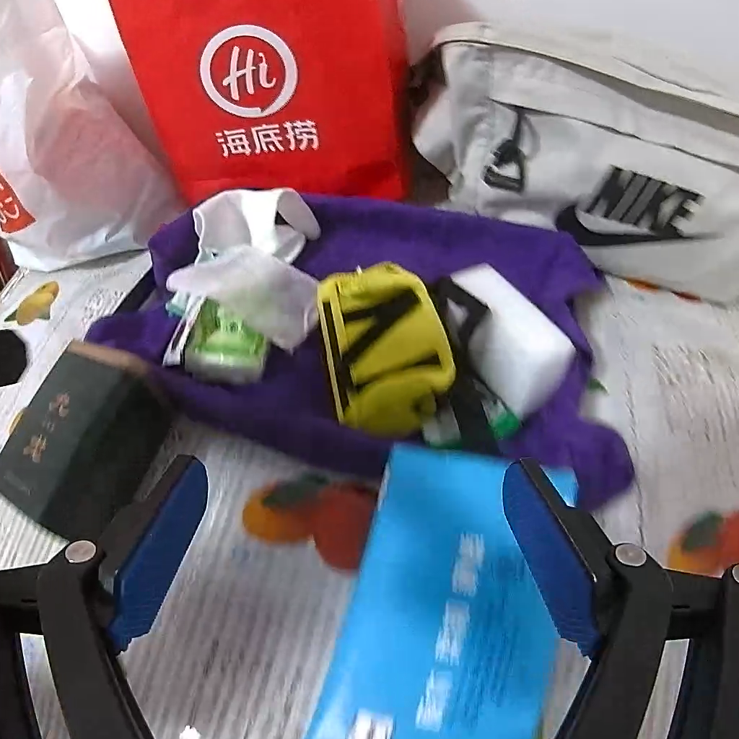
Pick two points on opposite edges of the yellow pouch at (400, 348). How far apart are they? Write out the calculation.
True size ≈ 7.4 cm
Endpoints: (327, 364), (447, 339)
Apparent size = √((447 − 327)² + (364 − 339)²) = 123 px
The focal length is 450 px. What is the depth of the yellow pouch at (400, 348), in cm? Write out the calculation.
Distance from the camera = focal length × true size / apparent size = 450 × 7.4 / 123 = 27.1 cm
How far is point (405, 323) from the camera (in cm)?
26.6
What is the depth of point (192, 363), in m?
0.281
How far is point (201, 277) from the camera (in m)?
0.294
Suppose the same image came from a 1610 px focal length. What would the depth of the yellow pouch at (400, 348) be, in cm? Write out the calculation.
Distance from the camera = focal length × true size / apparent size = 1610 × 7.4 / 123 = 96.9 cm
